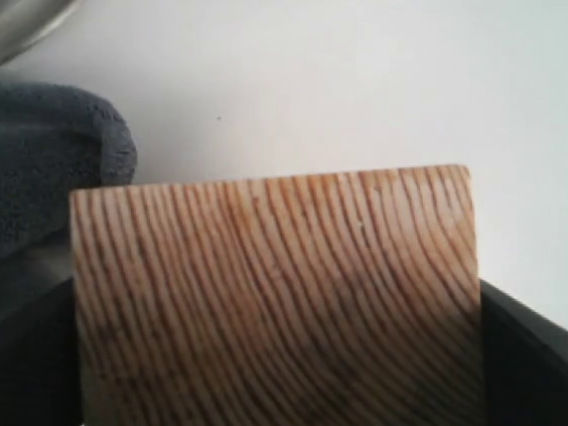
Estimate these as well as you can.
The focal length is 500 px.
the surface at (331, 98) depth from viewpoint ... 25.8 centimetres
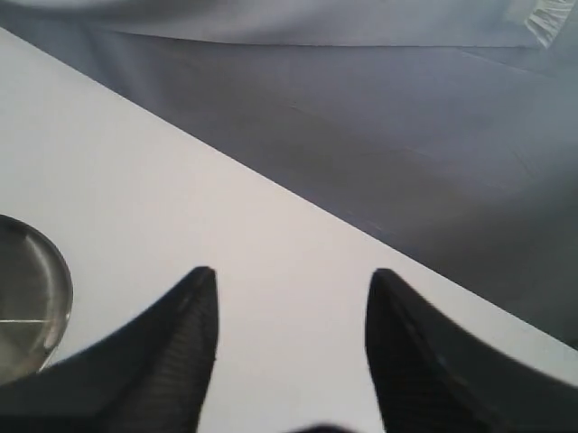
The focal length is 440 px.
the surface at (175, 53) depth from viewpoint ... 114.9 centimetres
